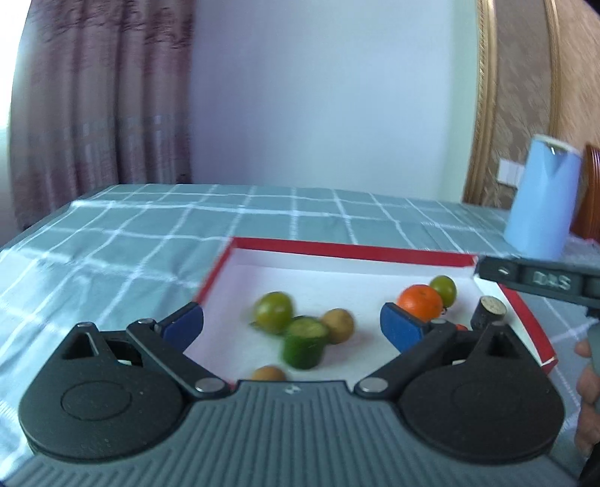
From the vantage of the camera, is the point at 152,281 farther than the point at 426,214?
No

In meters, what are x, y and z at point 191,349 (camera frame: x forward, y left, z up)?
(0.202, 0.081, -0.090)

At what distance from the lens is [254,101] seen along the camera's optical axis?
3.590ft

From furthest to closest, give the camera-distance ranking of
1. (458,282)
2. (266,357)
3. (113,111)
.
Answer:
(113,111), (458,282), (266,357)

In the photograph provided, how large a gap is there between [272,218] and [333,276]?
0.184 metres

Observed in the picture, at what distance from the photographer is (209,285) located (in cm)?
24.5

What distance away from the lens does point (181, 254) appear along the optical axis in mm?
340

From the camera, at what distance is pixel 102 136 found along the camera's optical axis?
72.7 centimetres

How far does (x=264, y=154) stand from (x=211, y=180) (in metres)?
0.308

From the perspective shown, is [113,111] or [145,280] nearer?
[145,280]

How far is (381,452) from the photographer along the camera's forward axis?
39mm

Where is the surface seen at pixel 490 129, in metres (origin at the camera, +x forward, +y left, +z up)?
(0.774, -0.721, 0.395)

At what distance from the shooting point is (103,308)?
228 millimetres

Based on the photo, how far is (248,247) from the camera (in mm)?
320

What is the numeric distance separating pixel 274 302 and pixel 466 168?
1078mm

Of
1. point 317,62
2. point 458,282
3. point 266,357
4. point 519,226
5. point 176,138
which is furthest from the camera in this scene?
point 176,138

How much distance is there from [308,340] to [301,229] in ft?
0.846

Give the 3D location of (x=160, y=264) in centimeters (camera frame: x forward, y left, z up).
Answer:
(31.3, 16.0, -3.3)

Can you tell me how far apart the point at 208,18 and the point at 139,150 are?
0.713 m

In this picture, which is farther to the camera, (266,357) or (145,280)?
(145,280)

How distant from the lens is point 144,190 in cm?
58.5

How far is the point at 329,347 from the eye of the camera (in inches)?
8.61

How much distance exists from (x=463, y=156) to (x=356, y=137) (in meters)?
0.454
